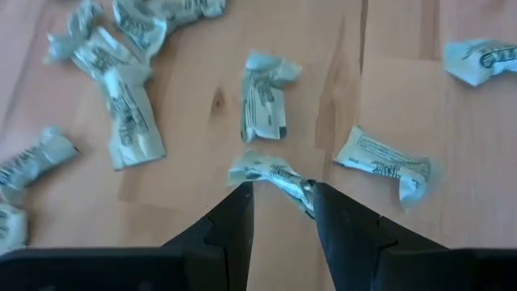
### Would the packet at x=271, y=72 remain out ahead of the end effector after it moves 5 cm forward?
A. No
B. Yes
B

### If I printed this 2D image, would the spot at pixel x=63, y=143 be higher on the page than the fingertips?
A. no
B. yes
B

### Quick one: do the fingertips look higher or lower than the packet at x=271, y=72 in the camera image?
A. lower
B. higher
A

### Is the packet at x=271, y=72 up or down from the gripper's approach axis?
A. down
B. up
B

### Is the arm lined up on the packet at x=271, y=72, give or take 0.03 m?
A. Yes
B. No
B

